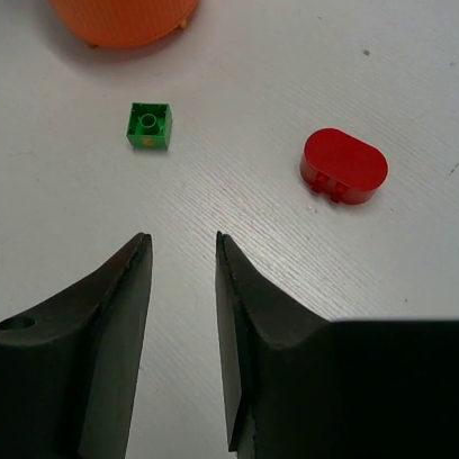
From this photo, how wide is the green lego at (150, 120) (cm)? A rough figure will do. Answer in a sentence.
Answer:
Width-wise, the green lego at (150, 120) comes in at 4 cm.
